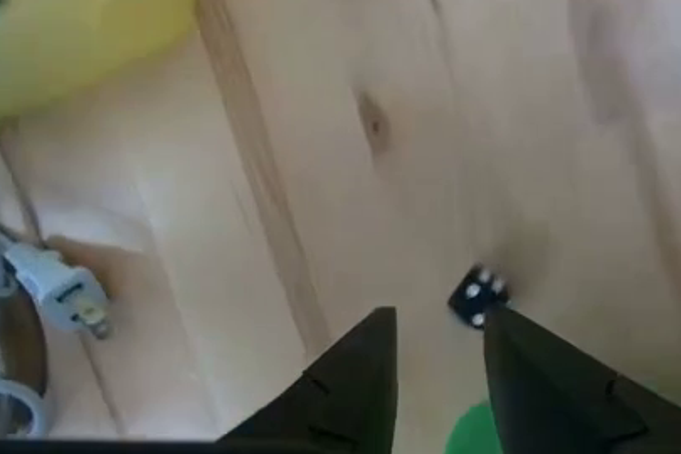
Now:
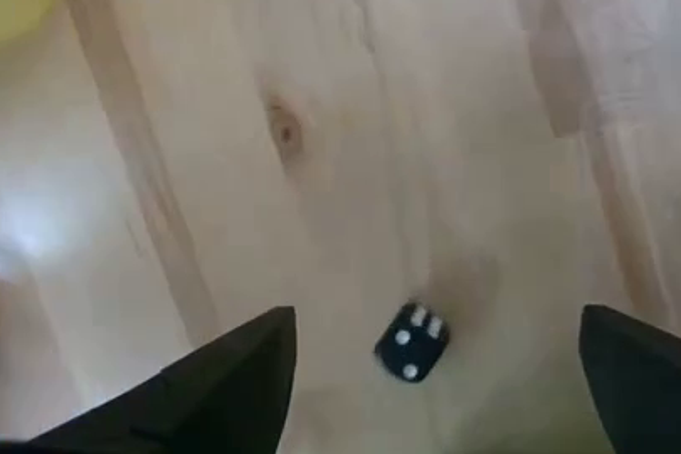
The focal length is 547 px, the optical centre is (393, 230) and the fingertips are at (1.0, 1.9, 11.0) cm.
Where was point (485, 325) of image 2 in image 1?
[540, 282]
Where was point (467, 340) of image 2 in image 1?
[525, 294]
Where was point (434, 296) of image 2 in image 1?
[497, 260]
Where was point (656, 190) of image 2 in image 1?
[680, 171]
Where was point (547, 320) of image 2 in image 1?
[591, 279]
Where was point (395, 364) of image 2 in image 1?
[466, 313]
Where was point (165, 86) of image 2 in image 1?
[275, 89]
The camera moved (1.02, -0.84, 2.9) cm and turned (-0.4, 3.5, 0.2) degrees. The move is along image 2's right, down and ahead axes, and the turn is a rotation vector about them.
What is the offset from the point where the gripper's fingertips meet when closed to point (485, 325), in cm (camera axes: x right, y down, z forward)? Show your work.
Same point in image 1: (540, 282)
Lens distortion: small
With the camera's turn undone = (540, 282) rotated by (0.4, -3.5, -0.2) degrees = (505, 277)
Shift in y = 277 - 325 = -48 px
Pixels from centre = 277 - 230 = 47 px
Depth = (focal length * move down - pixels from centre * move ahead) / shift = (547 * (-0.84) - 47 * 2.9) / (-48) = (-459.48 - 136.3) / (-48) = -595.78 / (-48) = 12.4 cm
Right of the camera = (x - centre x) * depth / focal length = (485 - 393) * 12.4 / 547 = 2.1 cm
Down from the camera = (y - centre y) * depth / focal length = (325 - 230) * 12.4 / 547 = 2.2 cm
From the fingertips = (right, down, depth) - fingertips = (2.1, 2.2, 12.4) - (1.0, 1.9, 11.0) = (1.1, 0.3, 1.4) cm
Between the fingers? maybe
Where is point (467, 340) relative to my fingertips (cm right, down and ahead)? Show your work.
Same point in image 1: (525, 294)
Lens distortion: small
With the camera's turn undone = (525, 294) rotated by (0.4, -3.5, -0.2) degrees = (490, 289)
Shift in y = 289 - 340 = -51 px
Pixels from centre = 289 - 230 = 59 px
Depth = (focal length * move down - pixels from centre * move ahead) / shift = (547 * (-0.84) - 59 * 2.9) / (-51) = (-459.48 - 171.1) / (-51) = -630.58 / (-51) = 12.4 cm
Right of the camera = (x - centre x) * depth / focal length = (467 - 393) * 12.4 / 547 = 1.7 cm
Down from the camera = (y - centre y) * depth / focal length = (340 - 230) * 12.4 / 547 = 2.5 cm
From the fingertips = (right, down, depth) - fingertips = (1.7, 2.5, 12.4) - (1.0, 1.9, 11.0) = (0.7, 0.6, 1.4) cm
Between the fingers? maybe
